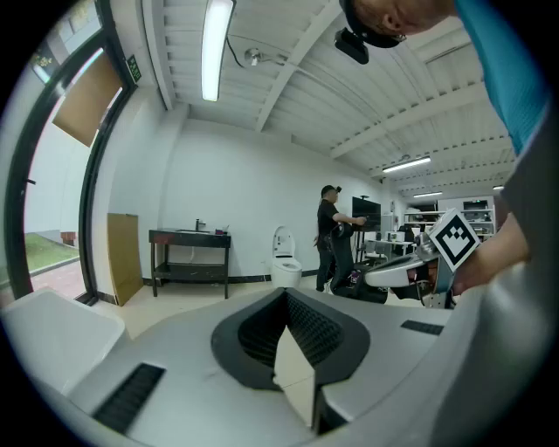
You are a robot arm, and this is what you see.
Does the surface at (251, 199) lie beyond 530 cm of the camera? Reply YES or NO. NO.
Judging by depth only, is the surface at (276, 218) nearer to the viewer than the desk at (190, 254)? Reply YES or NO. NO.
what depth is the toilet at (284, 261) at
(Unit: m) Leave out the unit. 2.011
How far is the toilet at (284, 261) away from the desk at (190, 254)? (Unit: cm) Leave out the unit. 145.5
